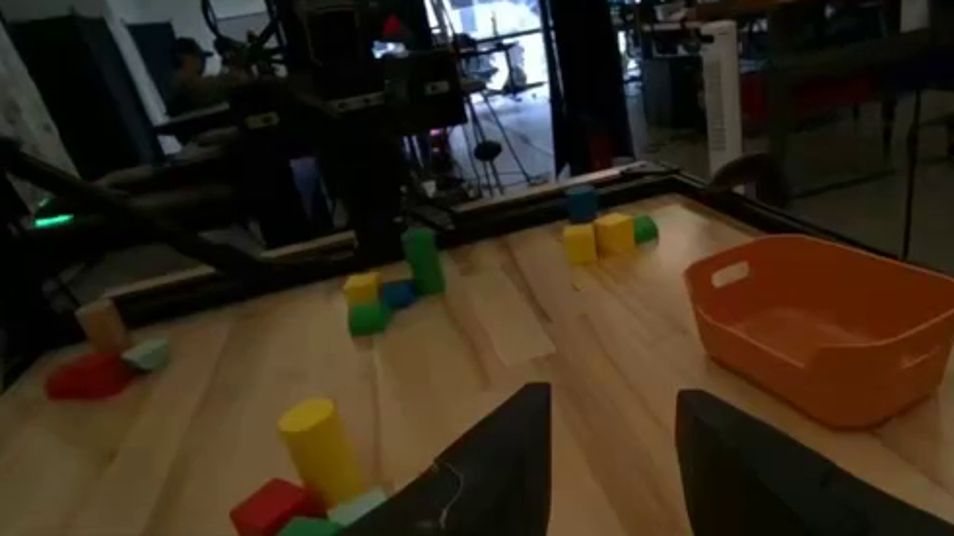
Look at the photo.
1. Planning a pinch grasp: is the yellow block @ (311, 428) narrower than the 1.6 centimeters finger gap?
No
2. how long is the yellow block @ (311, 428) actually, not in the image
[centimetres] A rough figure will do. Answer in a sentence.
The actual length of the yellow block @ (311, 428) is close to 6 centimeters.
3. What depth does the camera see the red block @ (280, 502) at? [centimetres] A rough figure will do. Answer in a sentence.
The red block @ (280, 502) sits 32 centimeters from the camera.
